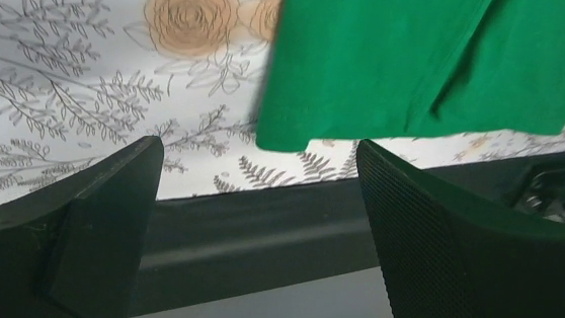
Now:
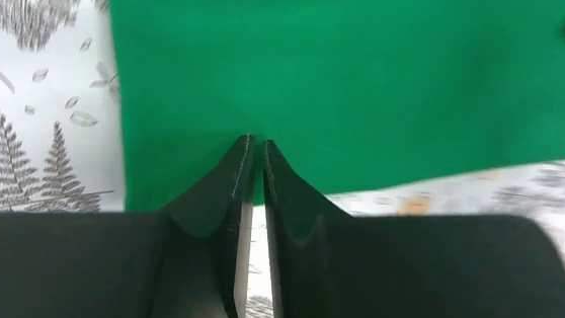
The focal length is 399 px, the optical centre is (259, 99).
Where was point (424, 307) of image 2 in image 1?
on the gripper
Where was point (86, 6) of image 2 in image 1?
out of view
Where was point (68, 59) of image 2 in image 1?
out of view
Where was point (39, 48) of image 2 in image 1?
out of view
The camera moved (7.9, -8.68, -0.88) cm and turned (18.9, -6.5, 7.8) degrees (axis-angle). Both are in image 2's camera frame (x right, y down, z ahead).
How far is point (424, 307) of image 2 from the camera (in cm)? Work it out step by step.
In image 1: it moves with the camera, so can't triangulate
Estimated depth ~ 2.9 cm
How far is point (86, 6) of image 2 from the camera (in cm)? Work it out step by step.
In image 1: out of view, so can't triangulate
Estimated depth ~ 15.1 cm
